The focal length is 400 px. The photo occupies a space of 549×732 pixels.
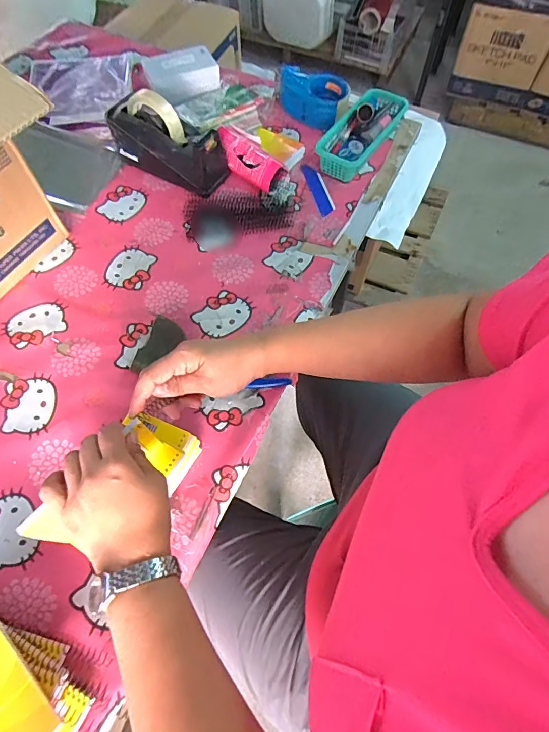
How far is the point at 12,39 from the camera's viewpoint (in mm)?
1243

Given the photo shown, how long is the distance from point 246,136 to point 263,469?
0.87 m

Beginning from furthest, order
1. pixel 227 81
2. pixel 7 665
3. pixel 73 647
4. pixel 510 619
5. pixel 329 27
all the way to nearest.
pixel 329 27, pixel 227 81, pixel 73 647, pixel 7 665, pixel 510 619

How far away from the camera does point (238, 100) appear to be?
29.41 inches

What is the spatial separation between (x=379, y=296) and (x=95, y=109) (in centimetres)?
96.2

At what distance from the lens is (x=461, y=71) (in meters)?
1.72

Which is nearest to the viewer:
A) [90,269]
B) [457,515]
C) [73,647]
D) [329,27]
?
[457,515]

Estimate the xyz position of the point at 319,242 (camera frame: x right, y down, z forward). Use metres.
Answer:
(0.076, -0.207, 0.676)

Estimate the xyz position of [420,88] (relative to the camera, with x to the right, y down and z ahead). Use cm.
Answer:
(73.9, -141.0, 204.4)

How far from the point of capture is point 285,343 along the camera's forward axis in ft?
1.32

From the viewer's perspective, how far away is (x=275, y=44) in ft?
6.40

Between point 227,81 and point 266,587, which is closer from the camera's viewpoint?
point 266,587

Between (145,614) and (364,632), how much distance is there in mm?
154

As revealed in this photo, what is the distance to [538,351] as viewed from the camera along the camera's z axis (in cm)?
23.5

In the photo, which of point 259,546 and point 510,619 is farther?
point 259,546

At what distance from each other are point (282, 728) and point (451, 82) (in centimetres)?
225.0

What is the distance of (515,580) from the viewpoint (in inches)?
7.59

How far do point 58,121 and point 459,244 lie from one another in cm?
137.5

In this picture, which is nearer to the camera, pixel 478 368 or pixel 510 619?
pixel 510 619

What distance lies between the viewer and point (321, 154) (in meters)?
0.70

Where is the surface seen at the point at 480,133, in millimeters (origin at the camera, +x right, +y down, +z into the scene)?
(955, -1079, 1867)

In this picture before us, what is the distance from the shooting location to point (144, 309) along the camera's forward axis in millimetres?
612

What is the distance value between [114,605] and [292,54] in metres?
2.38
